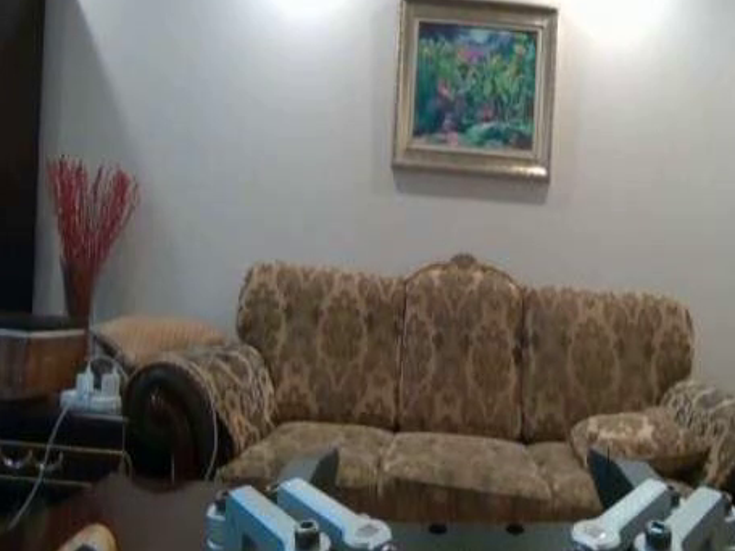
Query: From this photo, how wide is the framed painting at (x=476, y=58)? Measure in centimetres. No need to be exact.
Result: 79 cm
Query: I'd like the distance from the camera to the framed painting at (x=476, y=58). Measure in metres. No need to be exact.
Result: 2.63 m
